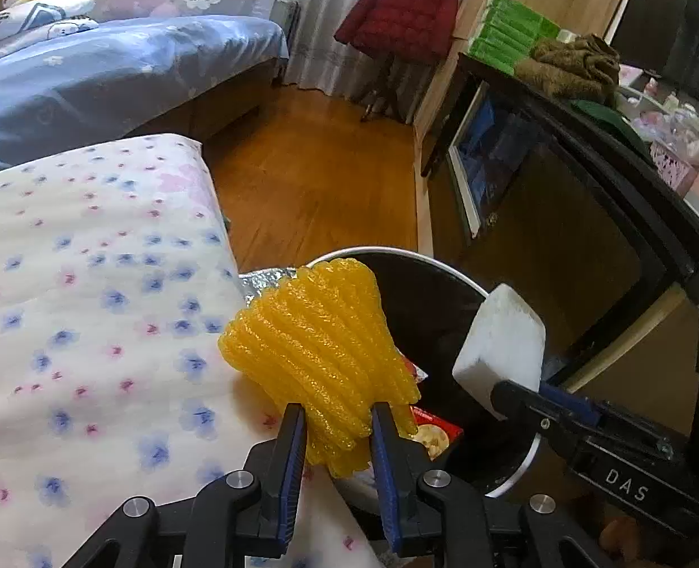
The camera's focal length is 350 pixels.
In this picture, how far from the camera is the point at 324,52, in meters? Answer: 1.985m from the camera.
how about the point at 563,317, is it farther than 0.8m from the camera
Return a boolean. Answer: false
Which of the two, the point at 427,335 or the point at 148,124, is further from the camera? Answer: The point at 148,124, I'd say.
